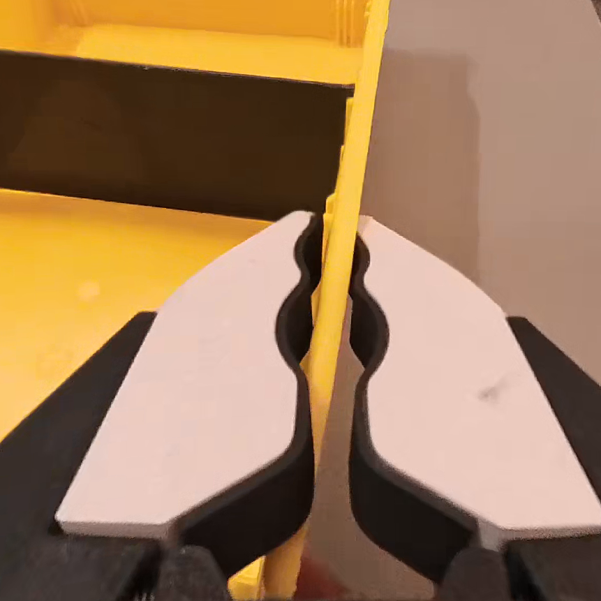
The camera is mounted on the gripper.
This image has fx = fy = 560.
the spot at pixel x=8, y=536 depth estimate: 6.7 cm.
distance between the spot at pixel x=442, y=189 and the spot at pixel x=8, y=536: 21.9 cm.
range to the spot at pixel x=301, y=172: 20.8 cm.
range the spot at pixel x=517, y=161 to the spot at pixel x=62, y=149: 19.8 cm.
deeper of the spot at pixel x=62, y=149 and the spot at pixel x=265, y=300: The spot at pixel x=62, y=149.
